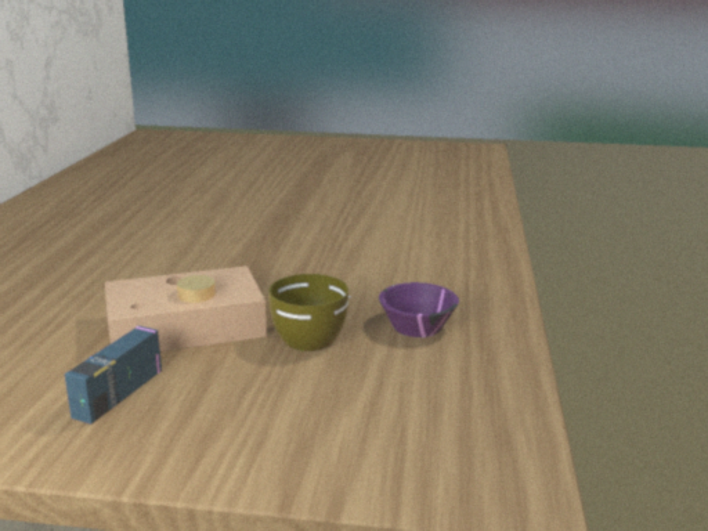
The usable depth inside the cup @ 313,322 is 1.9 inches.
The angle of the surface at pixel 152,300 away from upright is 90°.
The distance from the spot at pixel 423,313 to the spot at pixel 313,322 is 5.5 inches.
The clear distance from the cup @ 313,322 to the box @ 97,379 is 4.0 inches.
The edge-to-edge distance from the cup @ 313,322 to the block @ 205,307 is 0.2 inches.
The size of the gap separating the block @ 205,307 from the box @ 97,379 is 0.9 inches.
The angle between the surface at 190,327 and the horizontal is 90°.
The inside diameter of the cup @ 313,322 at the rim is 2.8 inches.
